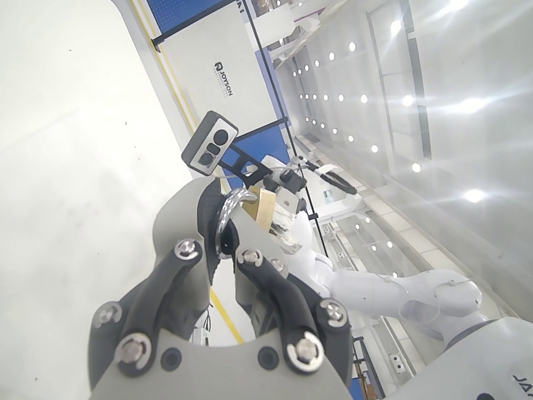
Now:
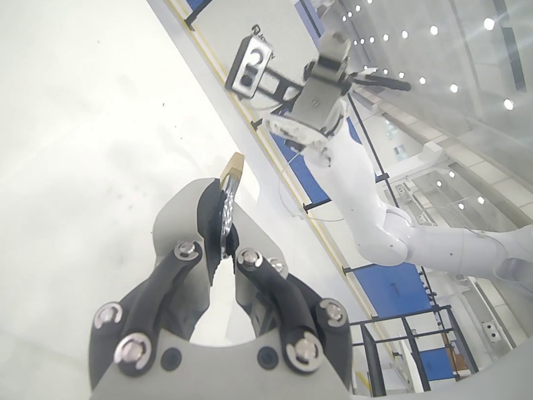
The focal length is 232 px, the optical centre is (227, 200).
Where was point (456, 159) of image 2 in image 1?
[372, 208]
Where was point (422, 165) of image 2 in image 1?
[345, 209]
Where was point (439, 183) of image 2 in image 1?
[357, 226]
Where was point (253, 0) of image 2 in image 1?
[219, 40]
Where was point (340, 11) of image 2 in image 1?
[292, 67]
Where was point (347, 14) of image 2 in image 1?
[297, 71]
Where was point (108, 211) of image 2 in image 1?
[57, 226]
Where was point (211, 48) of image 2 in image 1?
[174, 72]
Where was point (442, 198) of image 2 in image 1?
[358, 239]
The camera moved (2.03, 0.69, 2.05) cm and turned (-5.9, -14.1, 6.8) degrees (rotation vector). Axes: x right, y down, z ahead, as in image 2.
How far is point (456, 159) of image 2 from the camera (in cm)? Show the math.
Match in image 1: (372, 208)
Lens distortion: too large to triangulate
Depth ≈ 519.1 cm
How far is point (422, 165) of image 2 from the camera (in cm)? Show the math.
Match in image 1: (345, 209)
Lens distortion: too large to triangulate
Depth ≈ 556.1 cm
